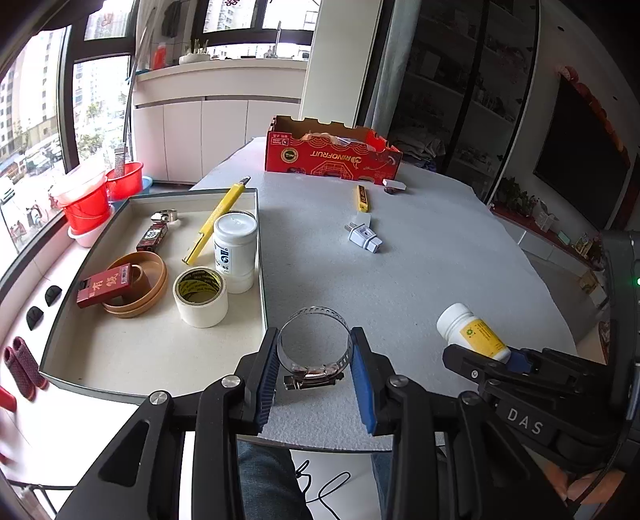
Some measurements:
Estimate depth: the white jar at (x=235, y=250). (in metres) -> approximately 0.196 m
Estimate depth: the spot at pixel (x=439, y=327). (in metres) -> approximately 0.175 m
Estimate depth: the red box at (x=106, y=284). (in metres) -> approximately 0.172 m
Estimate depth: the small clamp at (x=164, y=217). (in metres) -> approximately 0.276 m
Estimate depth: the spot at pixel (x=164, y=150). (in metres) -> approximately 1.226 m
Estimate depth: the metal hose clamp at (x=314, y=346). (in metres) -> approximately 0.210 m
